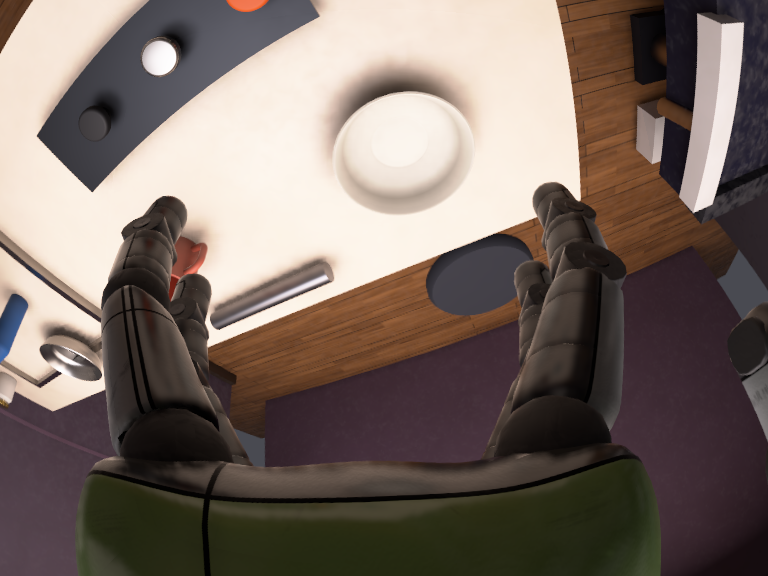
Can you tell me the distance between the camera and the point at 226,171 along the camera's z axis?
421 millimetres

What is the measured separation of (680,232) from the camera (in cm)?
202.1

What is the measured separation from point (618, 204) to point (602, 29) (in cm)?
108.2

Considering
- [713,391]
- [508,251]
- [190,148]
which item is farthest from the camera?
[713,391]

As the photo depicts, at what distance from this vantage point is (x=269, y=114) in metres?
0.372

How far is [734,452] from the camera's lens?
1.302 m

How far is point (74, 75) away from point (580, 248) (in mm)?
526

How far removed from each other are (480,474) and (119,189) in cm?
56.0

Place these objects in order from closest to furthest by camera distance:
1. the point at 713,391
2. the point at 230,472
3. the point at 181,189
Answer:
the point at 230,472
the point at 181,189
the point at 713,391

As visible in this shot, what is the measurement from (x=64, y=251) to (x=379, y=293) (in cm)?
175.0

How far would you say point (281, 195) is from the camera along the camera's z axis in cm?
46.6

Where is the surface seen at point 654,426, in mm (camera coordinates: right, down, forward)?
(1748, 895, 1705)

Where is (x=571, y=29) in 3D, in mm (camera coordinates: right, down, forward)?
(735, -1014, 995)

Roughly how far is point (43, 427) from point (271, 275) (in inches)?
69.64

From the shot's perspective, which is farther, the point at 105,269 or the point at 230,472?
the point at 105,269

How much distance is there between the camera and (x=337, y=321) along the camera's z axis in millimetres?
2282

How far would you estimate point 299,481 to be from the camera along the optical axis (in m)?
0.035

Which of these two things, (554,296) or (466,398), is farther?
(466,398)

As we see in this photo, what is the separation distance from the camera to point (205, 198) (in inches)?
17.58

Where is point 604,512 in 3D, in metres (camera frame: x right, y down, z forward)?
(0.023, 0.024, 0.027)

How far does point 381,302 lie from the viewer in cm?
218.5

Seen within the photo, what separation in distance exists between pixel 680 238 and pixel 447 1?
2872mm

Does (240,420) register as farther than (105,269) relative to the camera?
Yes
